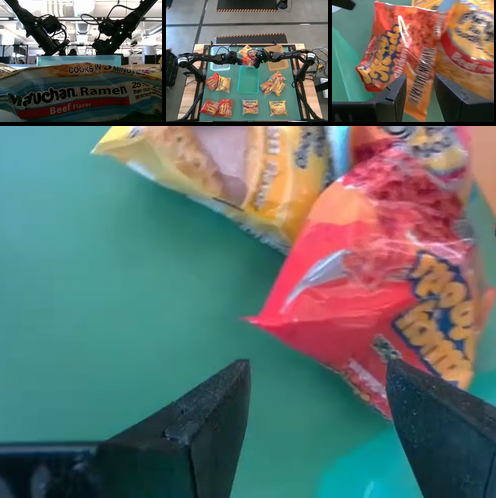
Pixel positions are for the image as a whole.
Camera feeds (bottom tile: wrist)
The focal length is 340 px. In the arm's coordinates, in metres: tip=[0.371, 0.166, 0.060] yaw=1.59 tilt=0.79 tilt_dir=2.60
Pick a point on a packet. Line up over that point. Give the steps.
Packet: pixel (390, 290)
Where the gripper would land: (252, 388)
Error right in the picture ≈ 0.039 m
Error up in the picture ≈ 0.037 m
Picture right, in the arm's axes = (cos(yaw), sin(yaw)) = (cos(1.59), sin(1.59)) = (-0.019, 1.000)
Picture up, in the arm's axes = (-sin(yaw), cos(yaw)) = (-1.000, -0.019)
Move = error right * picture right + error up * picture up = 0.039 * (-0.019, 1.000) + 0.037 * (-1.000, -0.019) = (-0.038, 0.038) m
New position = tip + move = (0.371, 0.166) + (-0.038, 0.038) = (0.333, 0.204) m
Length of the move = sqrt((-0.038)^2 + 0.038^2) = 0.054 m
Already lined up (within 0.02 m)? 0.054 >= 0.02, so no
